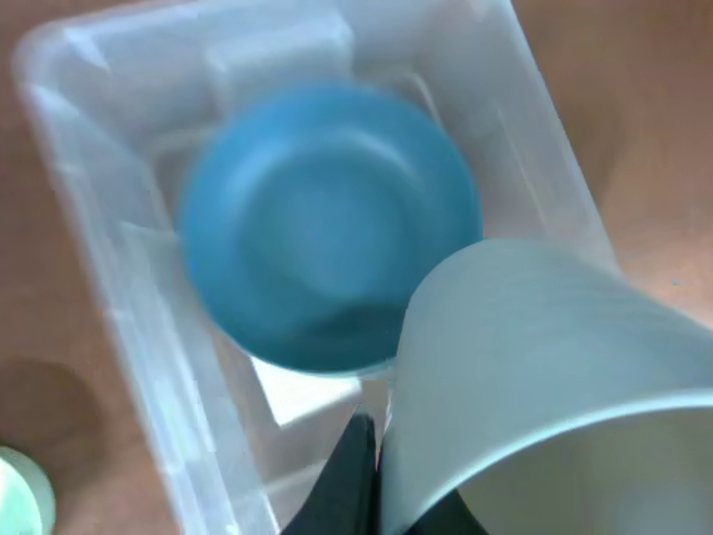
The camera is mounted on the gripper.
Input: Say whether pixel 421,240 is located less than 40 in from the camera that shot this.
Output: yes
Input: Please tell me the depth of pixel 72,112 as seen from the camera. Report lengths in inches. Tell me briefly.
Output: Estimated at 11.3 in.
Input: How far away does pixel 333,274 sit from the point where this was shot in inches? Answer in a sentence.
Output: That's 14.7 in.
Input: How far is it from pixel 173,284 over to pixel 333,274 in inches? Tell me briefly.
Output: Close to 4.6 in.
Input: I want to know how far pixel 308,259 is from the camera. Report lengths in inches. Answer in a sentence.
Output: Pixel 308,259 sits about 14.7 in away.
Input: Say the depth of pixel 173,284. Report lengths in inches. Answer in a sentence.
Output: I'd say 14.0 in.
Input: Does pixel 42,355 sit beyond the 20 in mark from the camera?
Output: no
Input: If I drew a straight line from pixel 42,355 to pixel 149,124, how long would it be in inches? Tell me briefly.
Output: Around 7.4 in.
